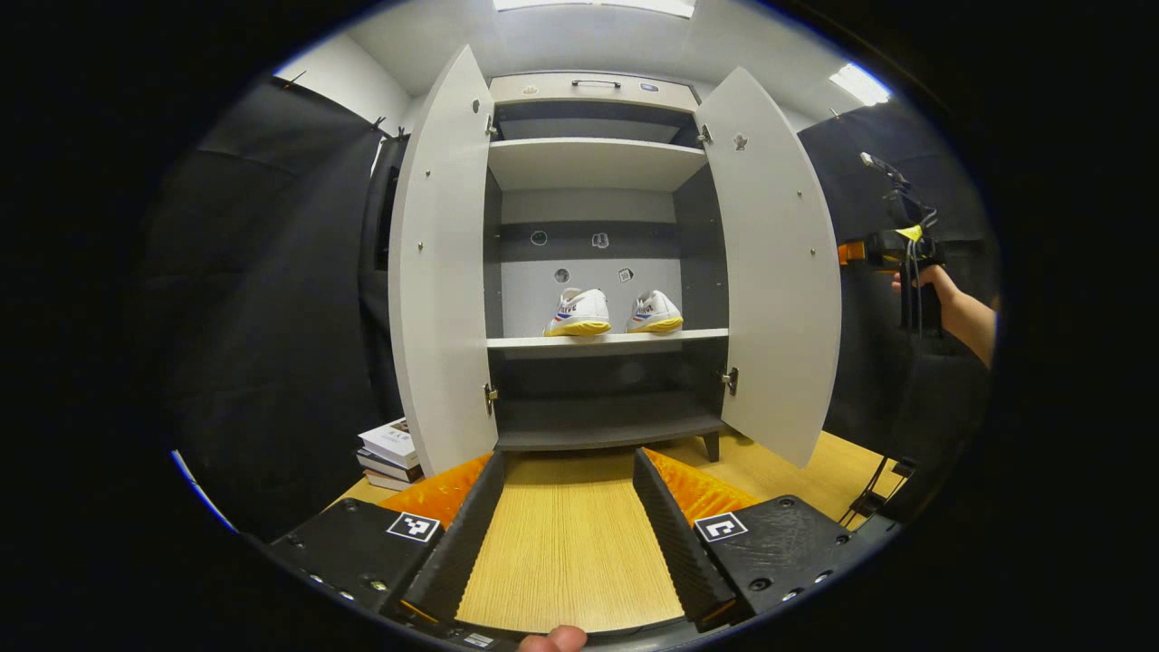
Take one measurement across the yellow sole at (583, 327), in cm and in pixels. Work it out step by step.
Physical size ~ 9.9 cm
Edges: (554, 329), (609, 327)
Size in the image = sqrt((609 - 554)**2 + (329 - 327)**2) = 55 px
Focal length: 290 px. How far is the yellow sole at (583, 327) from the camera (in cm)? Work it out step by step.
Depth = focal length * physical size / size in the image = 290 * 9.9 / 55 = 52.2 cm
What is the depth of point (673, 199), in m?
0.732
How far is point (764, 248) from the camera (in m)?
0.377
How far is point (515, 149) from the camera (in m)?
0.490
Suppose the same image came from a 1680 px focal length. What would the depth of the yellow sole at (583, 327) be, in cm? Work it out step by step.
Depth = focal length * physical size / size in the image = 1680 * 9.9 / 55 = 302.4 cm
